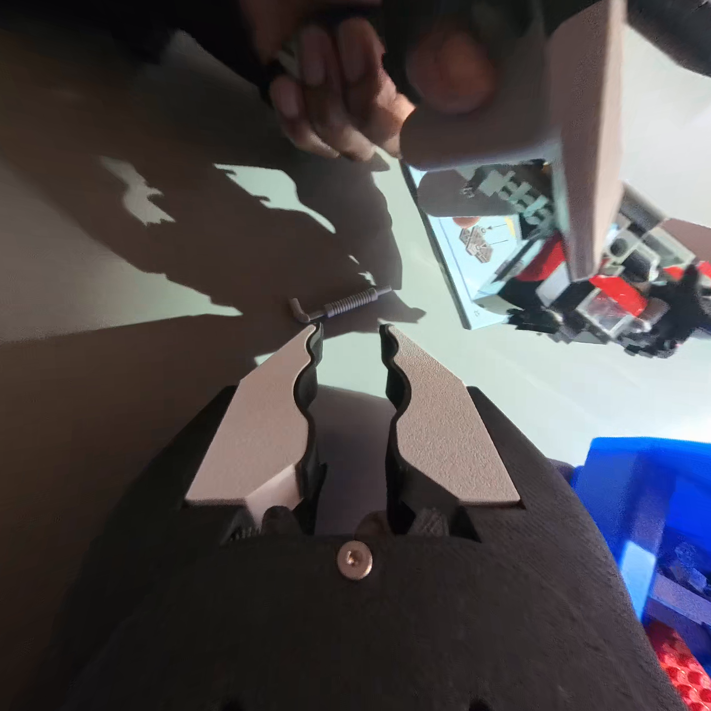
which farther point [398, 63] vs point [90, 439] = point [90, 439]
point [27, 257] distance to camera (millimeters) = 147
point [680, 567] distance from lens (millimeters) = 149
